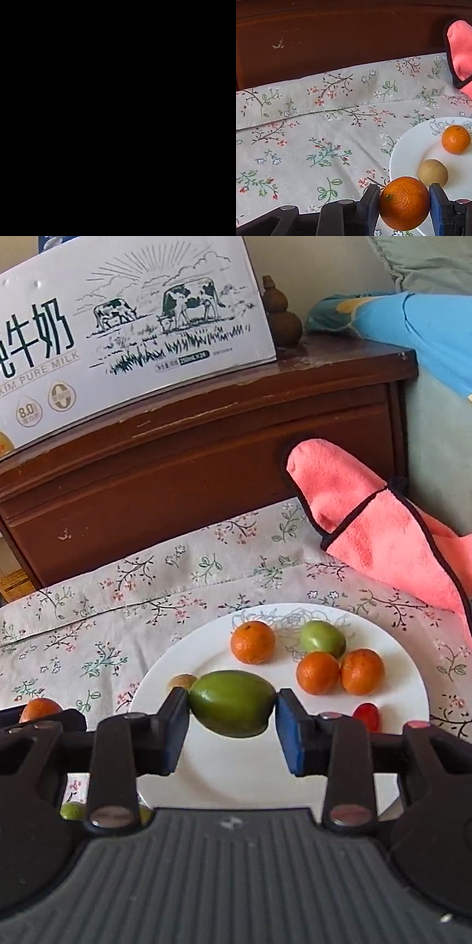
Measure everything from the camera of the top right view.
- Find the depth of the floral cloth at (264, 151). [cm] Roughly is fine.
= 29
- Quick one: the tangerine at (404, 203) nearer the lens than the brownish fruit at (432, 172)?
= Yep.
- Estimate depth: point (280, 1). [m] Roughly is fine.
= 0.29
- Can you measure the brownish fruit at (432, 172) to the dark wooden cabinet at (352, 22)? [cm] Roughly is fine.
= 22
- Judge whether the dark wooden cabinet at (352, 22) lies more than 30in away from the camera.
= Nope.
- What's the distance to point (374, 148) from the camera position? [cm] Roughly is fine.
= 29
